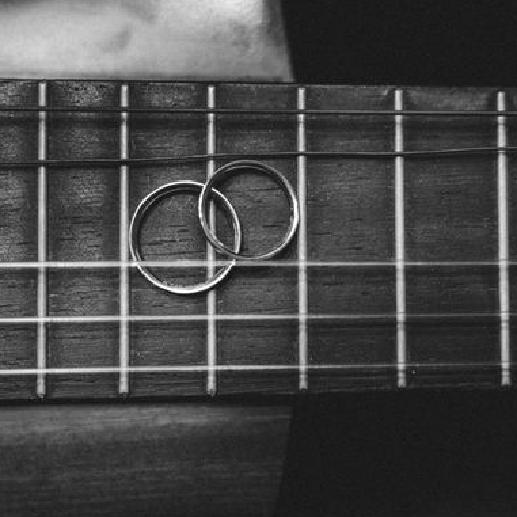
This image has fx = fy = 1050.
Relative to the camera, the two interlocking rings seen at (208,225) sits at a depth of 19.5 cm.
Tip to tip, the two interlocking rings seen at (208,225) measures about 3.2 cm.
